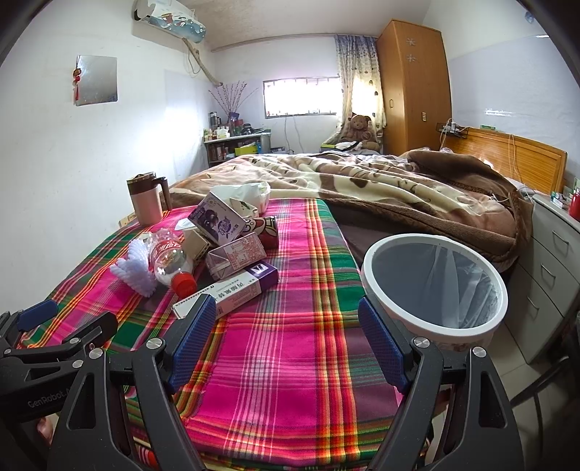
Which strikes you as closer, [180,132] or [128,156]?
[128,156]

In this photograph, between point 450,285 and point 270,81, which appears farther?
point 270,81

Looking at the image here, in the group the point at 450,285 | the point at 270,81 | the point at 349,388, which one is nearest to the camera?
the point at 349,388

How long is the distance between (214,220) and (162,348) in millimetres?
244

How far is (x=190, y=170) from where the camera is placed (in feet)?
6.999

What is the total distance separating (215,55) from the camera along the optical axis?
215.4 centimetres

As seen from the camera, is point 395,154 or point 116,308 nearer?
point 116,308

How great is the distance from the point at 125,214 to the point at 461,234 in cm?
187.5

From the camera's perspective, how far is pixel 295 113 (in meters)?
2.483

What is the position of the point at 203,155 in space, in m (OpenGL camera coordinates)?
(-0.945, 0.997, -2.360)

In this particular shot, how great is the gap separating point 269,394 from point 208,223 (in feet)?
0.744

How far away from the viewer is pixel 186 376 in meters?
0.070

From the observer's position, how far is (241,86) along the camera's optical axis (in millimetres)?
2352

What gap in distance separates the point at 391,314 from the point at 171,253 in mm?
284

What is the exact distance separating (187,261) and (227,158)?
2452 millimetres

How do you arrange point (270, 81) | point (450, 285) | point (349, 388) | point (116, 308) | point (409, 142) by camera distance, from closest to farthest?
point (349, 388) → point (116, 308) → point (450, 285) → point (409, 142) → point (270, 81)

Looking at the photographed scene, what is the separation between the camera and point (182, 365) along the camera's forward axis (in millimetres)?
69

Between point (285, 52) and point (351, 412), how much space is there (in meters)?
3.206

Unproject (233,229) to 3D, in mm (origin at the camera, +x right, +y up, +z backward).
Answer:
(-69, 15, -302)

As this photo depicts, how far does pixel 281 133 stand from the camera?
2.614 meters

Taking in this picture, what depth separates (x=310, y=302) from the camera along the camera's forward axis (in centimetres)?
25.4

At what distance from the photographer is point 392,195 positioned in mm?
699

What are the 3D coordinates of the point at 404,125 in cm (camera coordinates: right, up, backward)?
(113.2, 109.0, -169.3)
